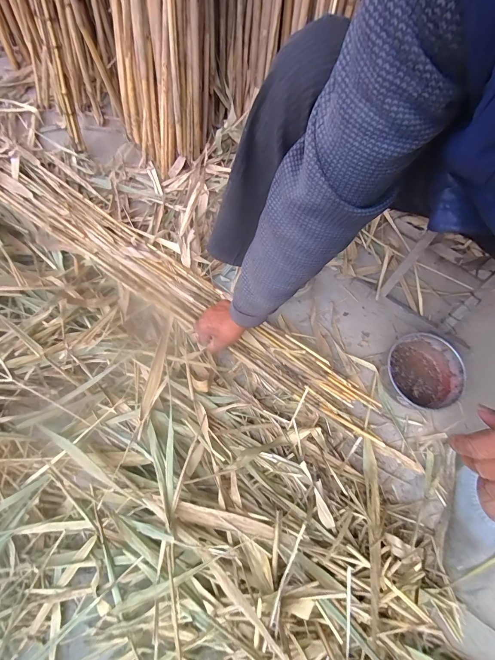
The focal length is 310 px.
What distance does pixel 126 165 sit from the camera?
852 millimetres

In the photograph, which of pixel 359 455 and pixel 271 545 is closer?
pixel 271 545

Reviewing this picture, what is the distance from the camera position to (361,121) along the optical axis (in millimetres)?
247

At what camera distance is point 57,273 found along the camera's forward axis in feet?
2.20

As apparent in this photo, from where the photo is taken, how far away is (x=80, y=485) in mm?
606

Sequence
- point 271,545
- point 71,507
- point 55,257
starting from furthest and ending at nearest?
point 55,257
point 71,507
point 271,545

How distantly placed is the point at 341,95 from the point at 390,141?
0.05 m

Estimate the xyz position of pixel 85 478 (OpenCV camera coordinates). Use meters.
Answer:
(-0.325, 0.297, 0.615)

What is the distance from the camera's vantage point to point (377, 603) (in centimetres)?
44.9

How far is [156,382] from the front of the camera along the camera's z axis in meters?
0.60

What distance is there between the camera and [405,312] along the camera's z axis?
2.410 feet

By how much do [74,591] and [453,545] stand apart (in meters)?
0.69

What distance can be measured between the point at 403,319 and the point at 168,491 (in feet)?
2.05

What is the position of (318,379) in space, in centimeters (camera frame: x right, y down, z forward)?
(15.1, 10.5, 65.1)

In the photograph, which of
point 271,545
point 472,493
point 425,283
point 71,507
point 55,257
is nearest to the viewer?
point 271,545

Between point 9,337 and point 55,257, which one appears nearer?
point 9,337

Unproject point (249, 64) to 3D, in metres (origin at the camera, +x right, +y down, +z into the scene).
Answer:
(0.004, -0.700, 0.810)

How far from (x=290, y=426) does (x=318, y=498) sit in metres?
0.14

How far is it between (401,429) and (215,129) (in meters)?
0.94

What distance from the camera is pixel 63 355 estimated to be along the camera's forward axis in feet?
1.97

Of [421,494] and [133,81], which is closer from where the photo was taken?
[421,494]

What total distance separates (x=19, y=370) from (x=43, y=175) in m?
0.48

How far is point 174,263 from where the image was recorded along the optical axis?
2.297 ft
